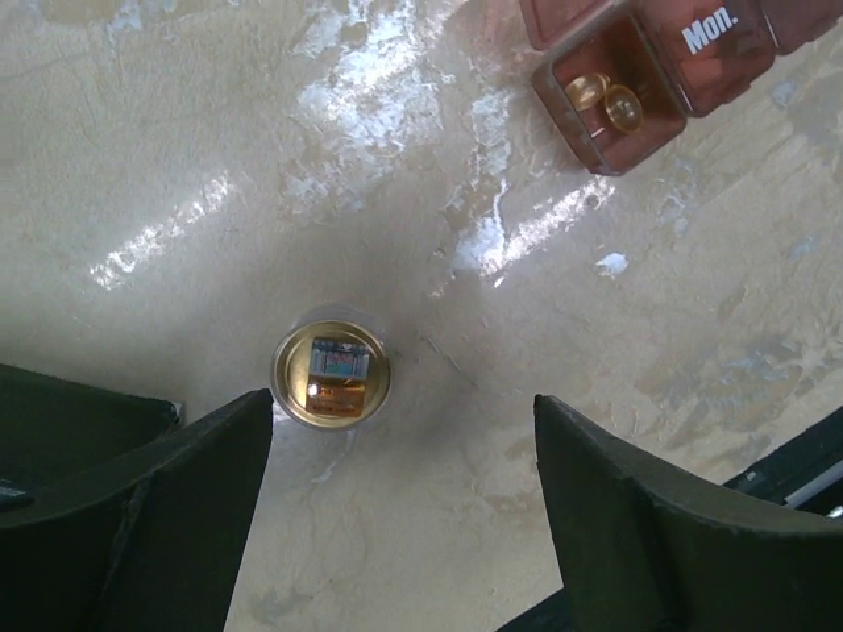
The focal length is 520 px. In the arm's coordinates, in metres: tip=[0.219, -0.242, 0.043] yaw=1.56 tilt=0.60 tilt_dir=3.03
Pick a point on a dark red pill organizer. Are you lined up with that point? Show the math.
Dark red pill organizer: pixel (630, 66)
Going straight down, the gripper lands at: (398, 369)
Error right in the image: about 0.067 m
Error up in the image: about 0.096 m
Image right, in the arm's axes = (cos(yaw), sin(yaw)) = (cos(1.56), sin(1.56)) = (0.011, 1.000)
Image up, in the arm's axes = (-sin(yaw), cos(yaw)) = (-1.000, 0.011)
Move = error right * image right + error up * image up = 0.067 * (0.011, 1.000) + 0.096 * (-1.000, 0.011) = (-0.095, 0.068) m
Goal = tip + move = (0.219, -0.242) + (-0.095, 0.068) = (0.124, -0.174) m
Length of the move = sqrt((-0.095)^2 + 0.068^2) = 0.117 m
Lined up (within 0.02 m)? 0.117 >= 0.02, so no
